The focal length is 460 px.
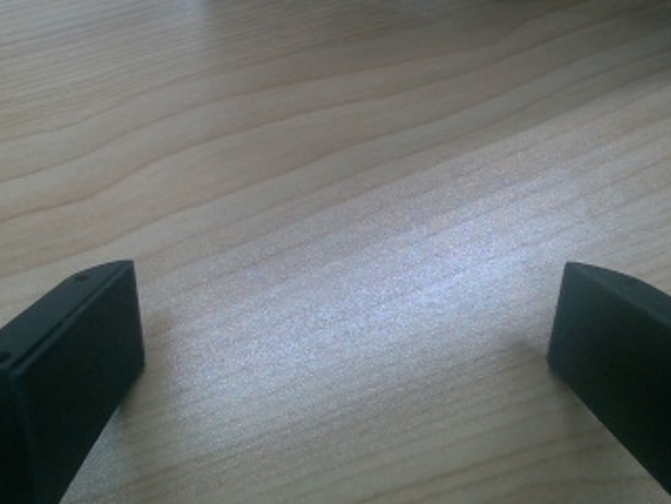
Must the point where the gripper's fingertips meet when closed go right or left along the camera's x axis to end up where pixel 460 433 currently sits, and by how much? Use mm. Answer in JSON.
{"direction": "right", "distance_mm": 29}

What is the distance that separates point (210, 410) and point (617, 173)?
0.488ft

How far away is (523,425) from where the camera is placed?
0.12 m

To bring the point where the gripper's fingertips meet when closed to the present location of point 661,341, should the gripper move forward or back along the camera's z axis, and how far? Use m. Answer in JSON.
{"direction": "back", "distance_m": 0.041}

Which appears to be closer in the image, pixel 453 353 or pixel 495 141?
pixel 453 353

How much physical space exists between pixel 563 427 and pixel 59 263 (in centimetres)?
14.4

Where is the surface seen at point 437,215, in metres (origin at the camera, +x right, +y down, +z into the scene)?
(0.031, -0.011, 0.145)

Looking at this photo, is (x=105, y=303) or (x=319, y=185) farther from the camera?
(x=319, y=185)

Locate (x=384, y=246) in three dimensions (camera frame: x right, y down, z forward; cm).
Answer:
(1.4, -0.2, 13.8)

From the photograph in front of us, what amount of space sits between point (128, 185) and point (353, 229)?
73 millimetres

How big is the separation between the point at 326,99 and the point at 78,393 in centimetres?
12.9

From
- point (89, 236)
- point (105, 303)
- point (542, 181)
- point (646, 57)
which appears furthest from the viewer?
point (646, 57)

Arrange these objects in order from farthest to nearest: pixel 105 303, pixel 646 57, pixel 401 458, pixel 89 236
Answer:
pixel 646 57 > pixel 89 236 > pixel 401 458 > pixel 105 303

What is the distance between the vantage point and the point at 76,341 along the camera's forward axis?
0.07 meters

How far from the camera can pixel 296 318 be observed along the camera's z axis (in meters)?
0.12

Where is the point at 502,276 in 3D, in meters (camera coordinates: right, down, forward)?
(0.048, 0.007, 0.136)

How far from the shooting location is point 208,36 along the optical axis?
17.8cm

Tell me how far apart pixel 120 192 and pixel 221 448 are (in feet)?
0.28

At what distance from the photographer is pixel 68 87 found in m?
0.16

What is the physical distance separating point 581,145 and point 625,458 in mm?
100

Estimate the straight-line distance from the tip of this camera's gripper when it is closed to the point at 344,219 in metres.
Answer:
0.03

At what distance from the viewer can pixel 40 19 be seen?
0.18 meters

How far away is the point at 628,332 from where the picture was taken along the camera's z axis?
0.259ft

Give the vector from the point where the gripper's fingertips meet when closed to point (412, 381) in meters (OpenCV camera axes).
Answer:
(0.018, 0.026, 0.006)

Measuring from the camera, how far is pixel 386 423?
11.4cm

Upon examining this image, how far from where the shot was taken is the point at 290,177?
148mm
